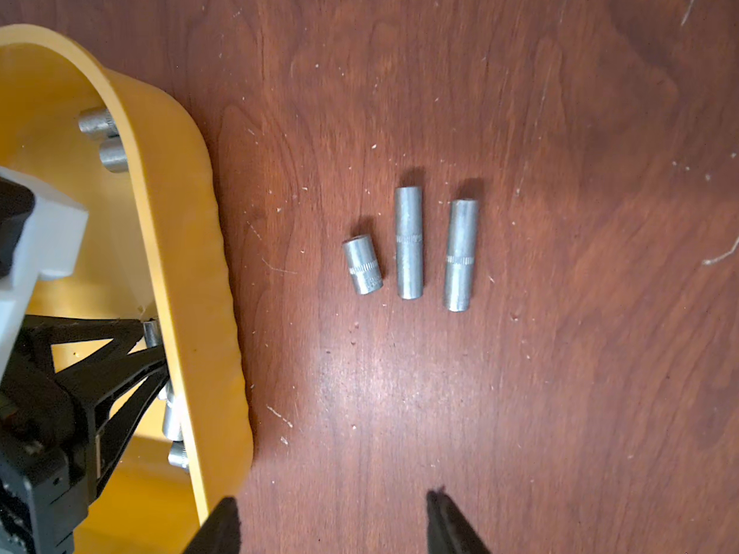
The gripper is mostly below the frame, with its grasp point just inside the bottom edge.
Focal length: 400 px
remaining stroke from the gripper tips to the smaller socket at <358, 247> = 11 cm
